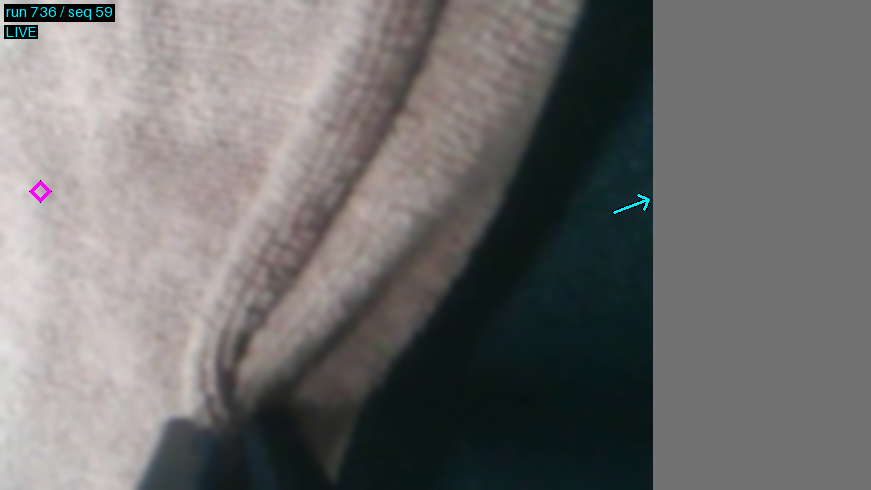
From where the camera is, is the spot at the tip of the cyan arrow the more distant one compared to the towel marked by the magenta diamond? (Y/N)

N

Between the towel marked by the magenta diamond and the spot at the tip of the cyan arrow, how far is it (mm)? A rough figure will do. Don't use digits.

eighty-nine millimetres

